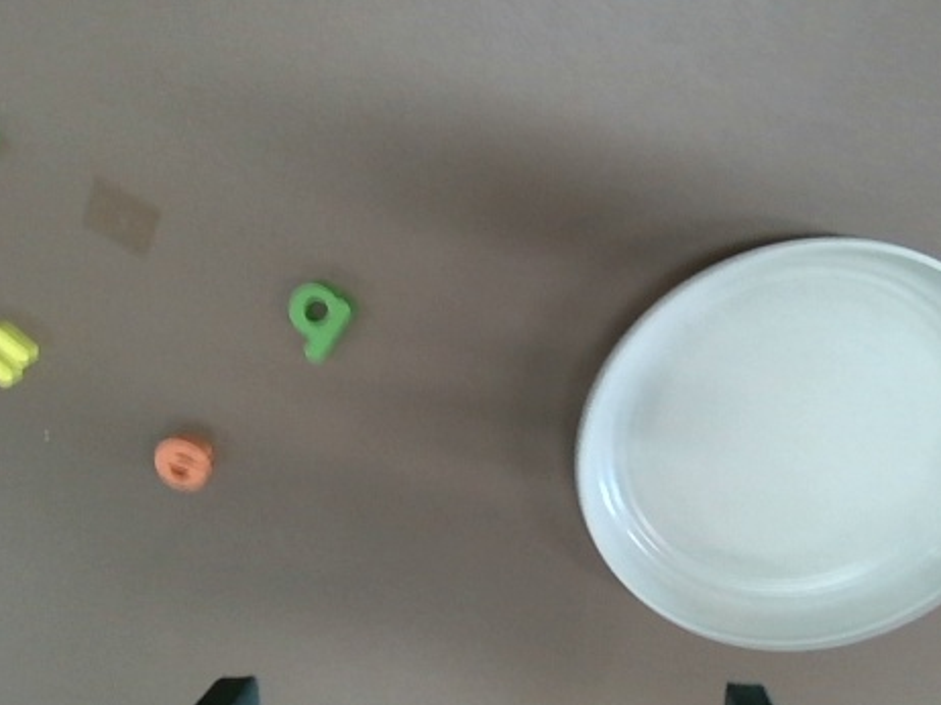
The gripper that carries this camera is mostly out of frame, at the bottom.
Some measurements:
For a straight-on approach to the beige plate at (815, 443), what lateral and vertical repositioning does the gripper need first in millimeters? To face the beige plate head-on, the hand should translate 133mm right and 23mm up.
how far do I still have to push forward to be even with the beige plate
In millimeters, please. The approach depth from the fingertips to the beige plate is about 198mm.
